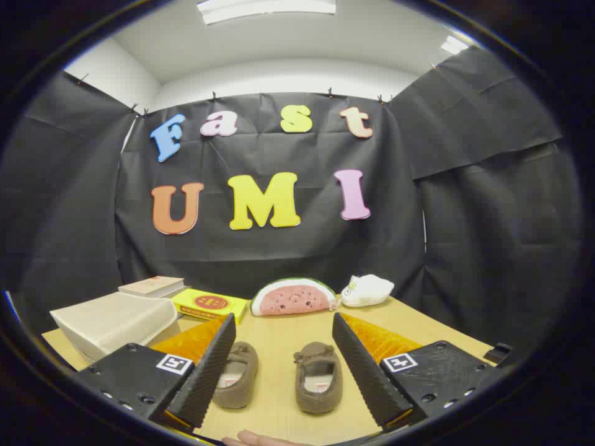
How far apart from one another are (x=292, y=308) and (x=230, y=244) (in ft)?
1.681

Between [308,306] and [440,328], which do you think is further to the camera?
[308,306]

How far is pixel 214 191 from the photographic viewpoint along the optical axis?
997 millimetres

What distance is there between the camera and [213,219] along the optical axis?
97.8 centimetres

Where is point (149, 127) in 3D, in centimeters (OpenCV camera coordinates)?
(-107.4, -81.7, 98.9)

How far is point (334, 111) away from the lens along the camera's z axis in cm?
111.2

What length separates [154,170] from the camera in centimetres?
97.1

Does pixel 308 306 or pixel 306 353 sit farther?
pixel 308 306

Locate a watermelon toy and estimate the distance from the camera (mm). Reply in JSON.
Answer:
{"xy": [292, 297], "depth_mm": 641}

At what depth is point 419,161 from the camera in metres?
0.962

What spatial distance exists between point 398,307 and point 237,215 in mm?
871

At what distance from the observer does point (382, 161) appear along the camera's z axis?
1056mm

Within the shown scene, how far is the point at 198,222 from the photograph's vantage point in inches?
38.10

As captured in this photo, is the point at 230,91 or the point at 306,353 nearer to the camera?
the point at 306,353

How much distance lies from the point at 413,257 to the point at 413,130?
2.892 feet

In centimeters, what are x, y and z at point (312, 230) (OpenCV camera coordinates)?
(7.3, 4.4, 100.3)

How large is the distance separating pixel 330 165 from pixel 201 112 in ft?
3.191

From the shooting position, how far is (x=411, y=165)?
1.031m
